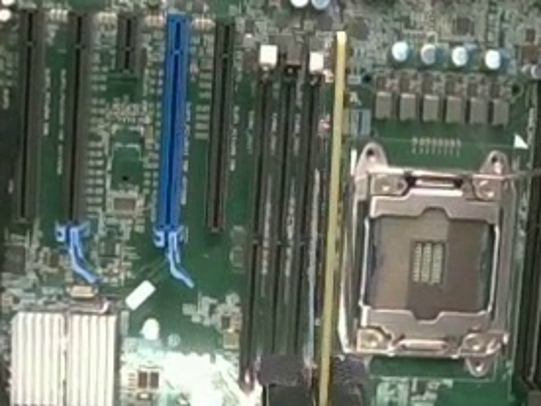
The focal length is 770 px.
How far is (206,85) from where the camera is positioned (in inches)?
12.99

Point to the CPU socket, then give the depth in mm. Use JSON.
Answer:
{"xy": [426, 265], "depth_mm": 346}

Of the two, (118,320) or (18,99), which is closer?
(18,99)

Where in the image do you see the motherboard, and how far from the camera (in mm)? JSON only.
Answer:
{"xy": [134, 0], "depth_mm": 324}

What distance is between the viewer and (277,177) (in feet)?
1.103

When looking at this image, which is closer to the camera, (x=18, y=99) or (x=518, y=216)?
(x=18, y=99)

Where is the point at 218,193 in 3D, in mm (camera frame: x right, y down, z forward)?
(-22, -5, 335)

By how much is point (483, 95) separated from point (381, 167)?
56 mm

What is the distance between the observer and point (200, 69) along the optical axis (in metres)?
0.329

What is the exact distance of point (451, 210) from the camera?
34.1 cm

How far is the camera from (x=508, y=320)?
0.356 metres

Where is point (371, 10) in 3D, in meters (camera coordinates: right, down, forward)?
(0.044, -0.084, 0.331)

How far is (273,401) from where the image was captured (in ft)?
0.429

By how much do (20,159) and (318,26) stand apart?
0.138 meters

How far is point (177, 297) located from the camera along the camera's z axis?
343 millimetres

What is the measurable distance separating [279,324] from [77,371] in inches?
3.52

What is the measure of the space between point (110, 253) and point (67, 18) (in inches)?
4.02

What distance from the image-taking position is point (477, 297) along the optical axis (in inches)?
13.79

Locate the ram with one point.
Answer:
(330, 257)

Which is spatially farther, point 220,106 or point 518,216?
point 518,216
